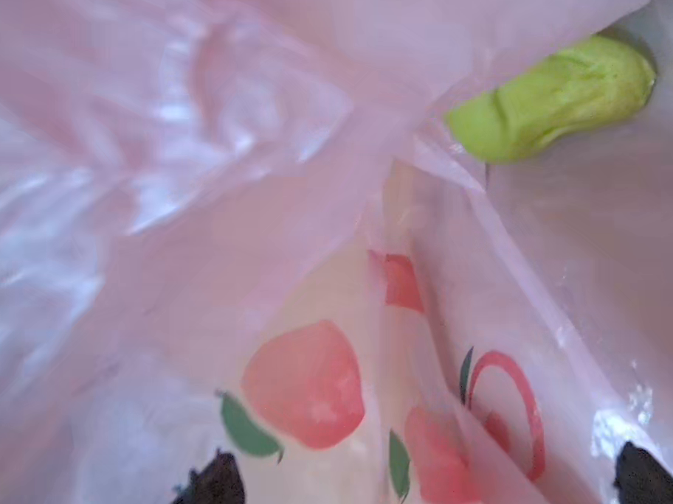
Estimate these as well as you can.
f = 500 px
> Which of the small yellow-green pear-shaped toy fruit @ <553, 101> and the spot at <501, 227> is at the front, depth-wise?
The small yellow-green pear-shaped toy fruit @ <553, 101>.
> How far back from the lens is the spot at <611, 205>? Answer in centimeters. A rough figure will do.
19 centimeters.
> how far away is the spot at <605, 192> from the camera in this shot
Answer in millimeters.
190 millimeters.
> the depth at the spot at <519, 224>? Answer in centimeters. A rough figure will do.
22 centimeters.
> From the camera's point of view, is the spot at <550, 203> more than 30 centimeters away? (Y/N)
N.
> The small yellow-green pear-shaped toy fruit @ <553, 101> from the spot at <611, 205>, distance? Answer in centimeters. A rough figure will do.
5 centimeters.
